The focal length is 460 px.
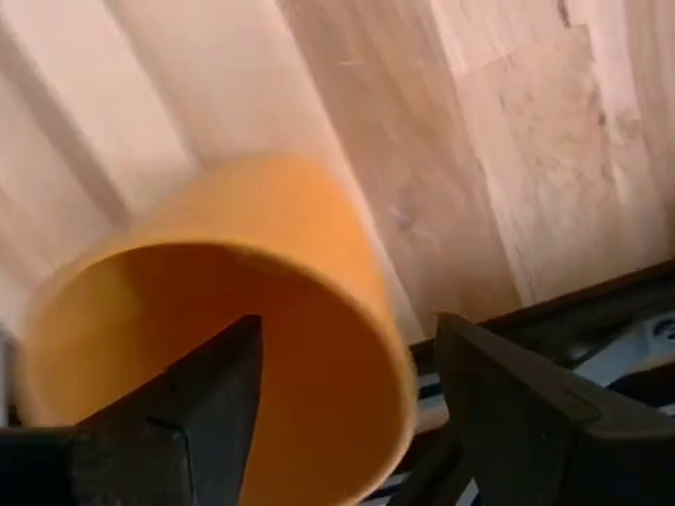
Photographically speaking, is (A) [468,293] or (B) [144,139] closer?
(B) [144,139]

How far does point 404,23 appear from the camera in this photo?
0.493ft

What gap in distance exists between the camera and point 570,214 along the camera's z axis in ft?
0.600

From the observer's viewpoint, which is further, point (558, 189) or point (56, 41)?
point (558, 189)

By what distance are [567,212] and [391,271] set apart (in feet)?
0.238

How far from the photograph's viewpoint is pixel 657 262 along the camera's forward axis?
0.193m

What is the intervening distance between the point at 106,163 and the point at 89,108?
0.070 feet

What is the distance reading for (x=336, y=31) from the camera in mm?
151

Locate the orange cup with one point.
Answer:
(217,267)

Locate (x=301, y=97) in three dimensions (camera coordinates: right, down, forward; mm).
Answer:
(-13, -56, 161)

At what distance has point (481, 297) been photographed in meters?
0.202

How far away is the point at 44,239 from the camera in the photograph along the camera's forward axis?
19.0 centimetres

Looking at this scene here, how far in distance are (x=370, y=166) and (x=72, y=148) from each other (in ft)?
0.381

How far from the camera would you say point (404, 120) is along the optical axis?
0.165m

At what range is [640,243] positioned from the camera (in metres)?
0.189

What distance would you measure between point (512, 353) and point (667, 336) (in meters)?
0.142

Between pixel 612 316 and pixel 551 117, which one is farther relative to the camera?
pixel 612 316

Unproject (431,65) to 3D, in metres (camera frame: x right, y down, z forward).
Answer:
(0.032, -0.064, 0.156)
